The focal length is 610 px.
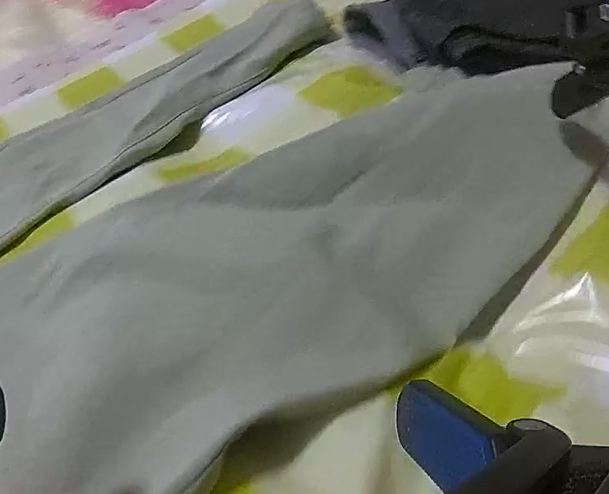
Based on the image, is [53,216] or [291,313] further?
[53,216]

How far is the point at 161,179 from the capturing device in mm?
330

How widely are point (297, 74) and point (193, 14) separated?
219mm

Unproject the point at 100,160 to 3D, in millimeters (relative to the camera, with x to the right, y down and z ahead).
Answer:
(-129, -55, 367)

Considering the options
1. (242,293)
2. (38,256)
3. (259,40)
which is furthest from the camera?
(259,40)

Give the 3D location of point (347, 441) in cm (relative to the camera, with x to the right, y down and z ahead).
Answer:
(1.4, 5.9, 17.9)

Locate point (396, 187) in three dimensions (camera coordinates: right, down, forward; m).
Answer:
(0.043, -0.028, 0.282)

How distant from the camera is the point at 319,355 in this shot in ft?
0.67

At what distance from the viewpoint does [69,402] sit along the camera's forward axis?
198 mm

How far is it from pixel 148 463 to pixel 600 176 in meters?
0.24

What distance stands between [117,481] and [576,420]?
148 mm

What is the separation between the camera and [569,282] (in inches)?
8.86

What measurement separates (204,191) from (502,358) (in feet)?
0.57

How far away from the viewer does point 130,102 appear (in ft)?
1.42

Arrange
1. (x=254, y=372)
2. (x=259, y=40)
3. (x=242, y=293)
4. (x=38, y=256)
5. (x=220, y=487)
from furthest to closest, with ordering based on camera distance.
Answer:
(x=259, y=40)
(x=38, y=256)
(x=242, y=293)
(x=254, y=372)
(x=220, y=487)

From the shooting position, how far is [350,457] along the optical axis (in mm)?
174

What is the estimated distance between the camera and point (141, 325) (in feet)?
0.75

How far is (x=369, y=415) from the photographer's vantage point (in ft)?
0.62

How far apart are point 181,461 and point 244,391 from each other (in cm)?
3.2

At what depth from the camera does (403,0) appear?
0.38 meters

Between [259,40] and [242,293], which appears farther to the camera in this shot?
[259,40]

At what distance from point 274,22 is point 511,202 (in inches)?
11.50
